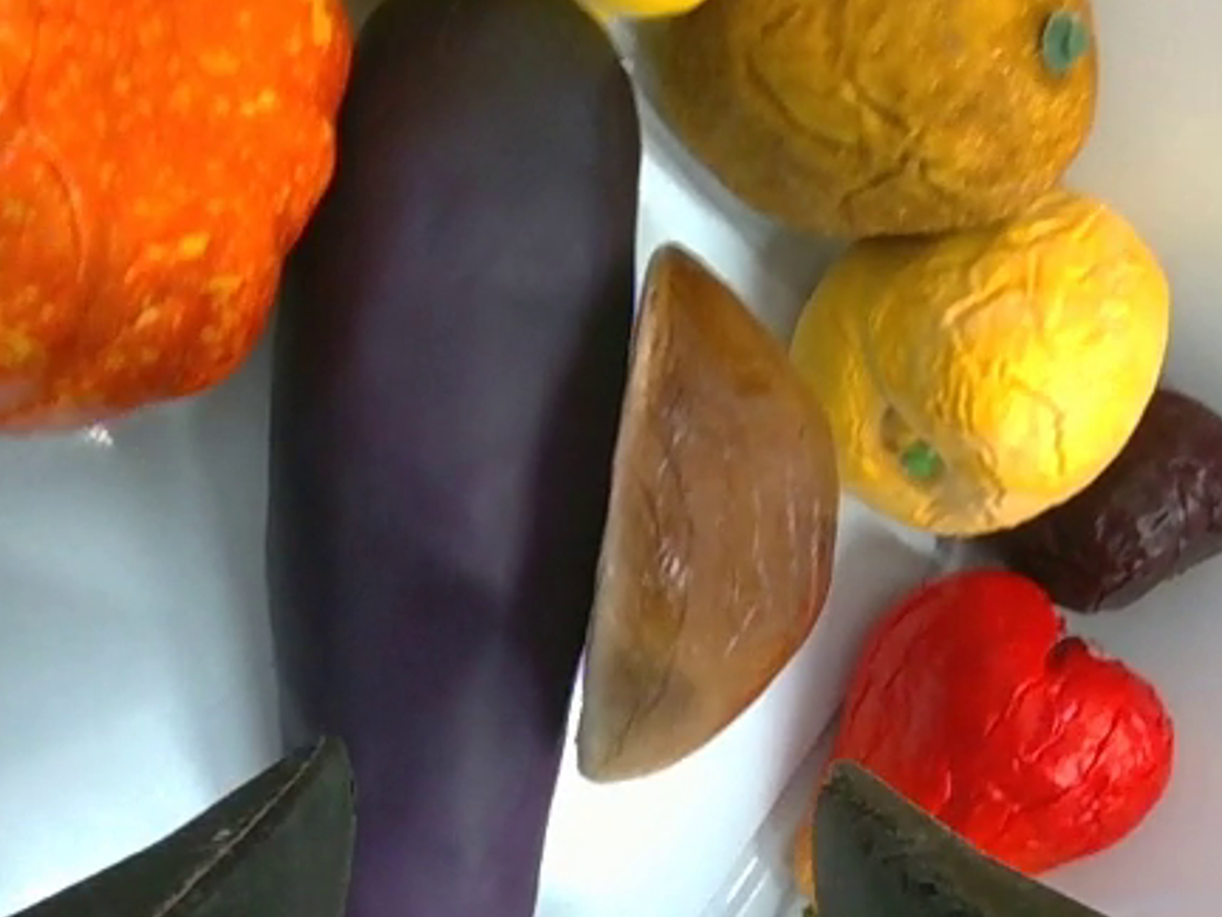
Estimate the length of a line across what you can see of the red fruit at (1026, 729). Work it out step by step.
Physical span ≈ 5.8 cm
Endpoints: (877, 632), (1150, 810)
Span in pixels = √((1150 − 877)² + (810 − 632)²) = 326 px
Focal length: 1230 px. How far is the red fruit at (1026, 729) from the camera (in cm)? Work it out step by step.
Distance from the camera = focal length × physical span / span in pixels = 1230 × 5.8 / 326 = 21.9 cm
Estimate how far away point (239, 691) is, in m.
0.20
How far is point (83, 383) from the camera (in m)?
0.13
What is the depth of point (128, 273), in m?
0.12
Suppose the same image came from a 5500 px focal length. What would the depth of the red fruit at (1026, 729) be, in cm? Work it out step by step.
Distance from the camera = focal length × physical span / span in pixels = 5500 × 5.8 / 326 = 97.9 cm
